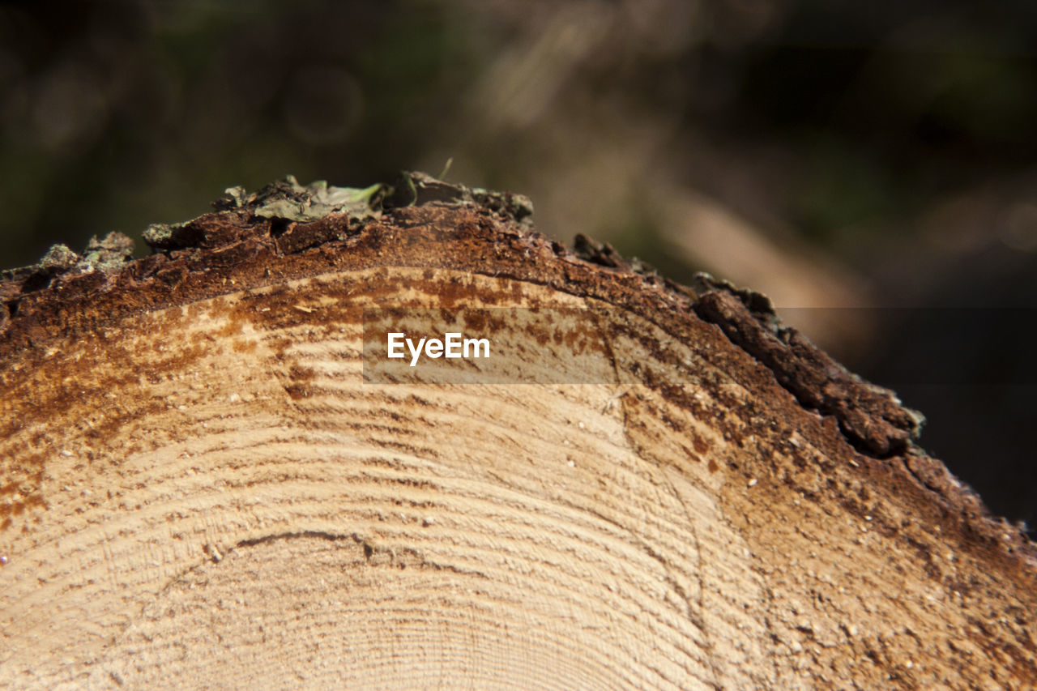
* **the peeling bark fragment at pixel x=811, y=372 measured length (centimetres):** 4.2
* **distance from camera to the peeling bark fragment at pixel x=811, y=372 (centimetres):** 13.1
